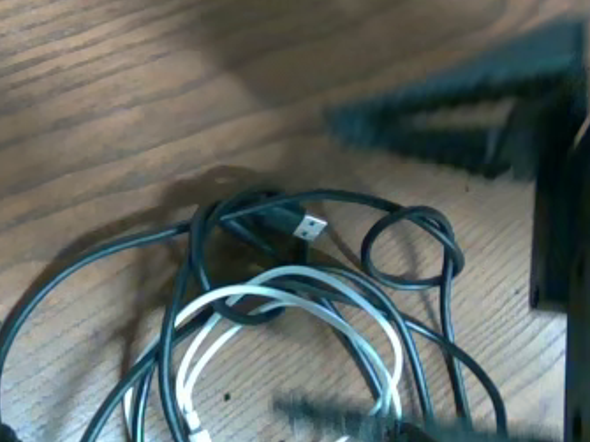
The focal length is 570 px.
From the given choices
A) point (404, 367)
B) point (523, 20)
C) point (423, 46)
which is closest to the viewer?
point (404, 367)

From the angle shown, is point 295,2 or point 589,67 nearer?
point 589,67

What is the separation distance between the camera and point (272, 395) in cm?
24.1

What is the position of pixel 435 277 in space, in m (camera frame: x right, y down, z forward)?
(0.069, 0.029, 0.300)

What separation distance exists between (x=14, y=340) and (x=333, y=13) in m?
0.214

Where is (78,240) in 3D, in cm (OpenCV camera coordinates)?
(-8.2, 0.7, 20.8)

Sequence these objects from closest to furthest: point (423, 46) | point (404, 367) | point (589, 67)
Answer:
point (589, 67) → point (404, 367) → point (423, 46)

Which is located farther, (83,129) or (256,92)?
(256,92)

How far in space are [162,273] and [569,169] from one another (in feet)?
0.485

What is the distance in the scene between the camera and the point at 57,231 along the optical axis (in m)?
0.204

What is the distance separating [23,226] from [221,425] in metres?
0.111

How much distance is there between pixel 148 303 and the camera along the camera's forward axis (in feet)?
0.717

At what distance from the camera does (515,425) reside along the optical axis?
0.314m

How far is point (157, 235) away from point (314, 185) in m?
0.082

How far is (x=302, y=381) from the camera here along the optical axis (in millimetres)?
250

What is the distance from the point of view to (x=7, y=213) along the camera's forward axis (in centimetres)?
19.6

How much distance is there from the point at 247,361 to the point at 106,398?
62 mm

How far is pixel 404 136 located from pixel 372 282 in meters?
0.083

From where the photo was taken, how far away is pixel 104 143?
22.0 cm

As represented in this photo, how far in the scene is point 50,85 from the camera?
0.696 ft

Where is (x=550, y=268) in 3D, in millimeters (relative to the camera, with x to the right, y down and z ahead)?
(81, 16, 198)

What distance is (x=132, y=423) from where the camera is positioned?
204mm

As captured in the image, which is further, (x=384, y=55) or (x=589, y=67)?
(x=384, y=55)
